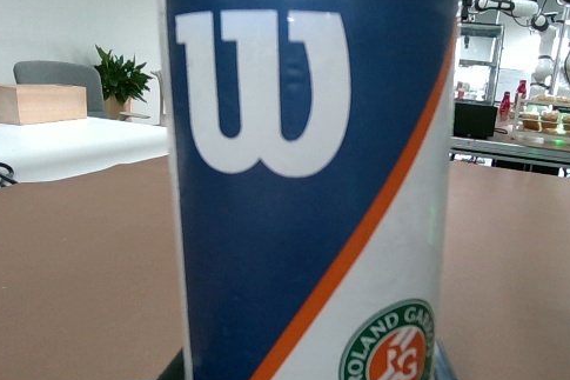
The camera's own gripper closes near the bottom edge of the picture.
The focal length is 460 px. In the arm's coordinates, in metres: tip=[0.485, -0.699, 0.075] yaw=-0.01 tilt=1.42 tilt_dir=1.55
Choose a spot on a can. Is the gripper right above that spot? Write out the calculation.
Can: pixel (310, 25)
Going straight down, the gripper lands: below the picture
Gap right in the picture: about -0.004 m
Gap up in the picture: about -0.066 m (measured in the arm's xy plane; from this camera angle, the point appears above the landing spot)
Picture right, in the arm's axes = (cos(yaw), sin(yaw)) = (cos(-0.01), sin(-0.01)) = (1.000, -0.010)
Picture up, in the arm's axes = (-sin(yaw), cos(yaw)) = (0.010, 1.000)
Move = gap right * picture right + gap up * picture up = -0.004 * (1.000, -0.010) + (-0.066) * (0.010, 1.000) = (-0.005, -0.066) m
New position = tip + move = (0.485, -0.699) + (-0.005, -0.066) = (0.480, -0.765) m
Distance to move = sqrt((-0.005)^2 + (-0.066)^2) = 0.066 m
Lined up (within 0.02 m)? 0.066 >= 0.02, so no
